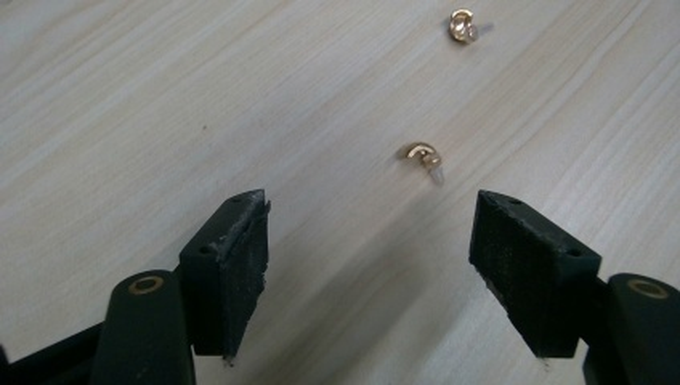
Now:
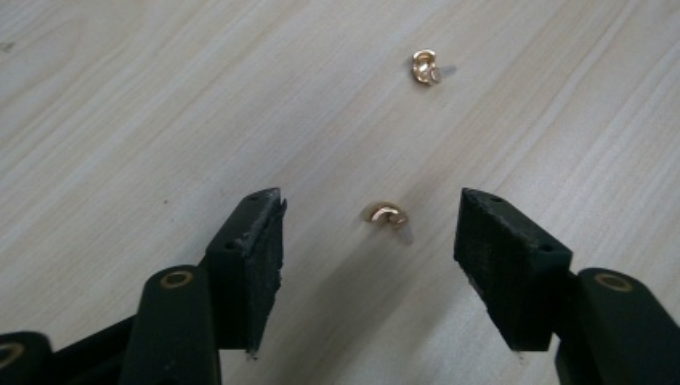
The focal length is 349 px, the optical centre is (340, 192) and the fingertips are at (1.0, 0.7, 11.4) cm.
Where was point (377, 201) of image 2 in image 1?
[413, 142]
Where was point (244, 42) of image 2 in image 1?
out of view
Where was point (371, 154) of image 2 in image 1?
[407, 101]
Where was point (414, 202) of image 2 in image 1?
[446, 148]
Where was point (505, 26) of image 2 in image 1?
out of view
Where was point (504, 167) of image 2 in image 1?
[532, 124]
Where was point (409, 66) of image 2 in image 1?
[446, 25]
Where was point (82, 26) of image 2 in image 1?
out of view
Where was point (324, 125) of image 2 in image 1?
[362, 72]
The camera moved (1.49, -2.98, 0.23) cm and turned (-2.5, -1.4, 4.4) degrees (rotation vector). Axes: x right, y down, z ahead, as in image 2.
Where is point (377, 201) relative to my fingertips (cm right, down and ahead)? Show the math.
In image 1: (413, 142)
Lens distortion: small
Corrected for the turn = (413, 142) rotated by (2.5, 1.4, -4.4) degrees = (418, 120)
Shift in y = 120 − 201 = -81 px
Pixels from centre = 120 − 192 = -72 px
Depth = (focal length × move down − pixels from centre × move ahead) / shift = (349 × (-2.98) − (-72) × 0.23) / (-81) = (-1040.02 − (-16.56)) / (-81) = -1023.46 / (-81) = 12.6 cm
Right of the camera = (x − centre x) × depth / focal length = (377 − 340) × 12.6 / 349 = 1.3 cm
Down from the camera = (y − centre y) × depth / focal length = (201 − 192) × 12.6 / 349 = 0.3 cm
From the fingertips = (right, down, depth) − fingertips = (1.3, 0.3, 12.6) − (1.0, 0.7, 11.4) = (0.3, -0.4, 1.2) cm
Between the fingers? maybe
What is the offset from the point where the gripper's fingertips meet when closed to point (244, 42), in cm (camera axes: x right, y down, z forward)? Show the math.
In image 1: out of view, so can't triangulate
Depth by eye ≈ 14.3 cm
Right of the camera = (x − centre x) × depth / focal length = (244 − 340) × 14.3 / 349 = -3.9 cm
Down from the camera = (y − centre y) × depth / focal length = (42 − 192) × 14.3 / 349 = -6.1 cm
From the fingertips = (right, down, depth) − fingertips = (-3.9, -6.1, 14.3) − (1.0, 0.7, 11.4) = (-4.9, -6.8, 2.9) cm
Between the fingers? no
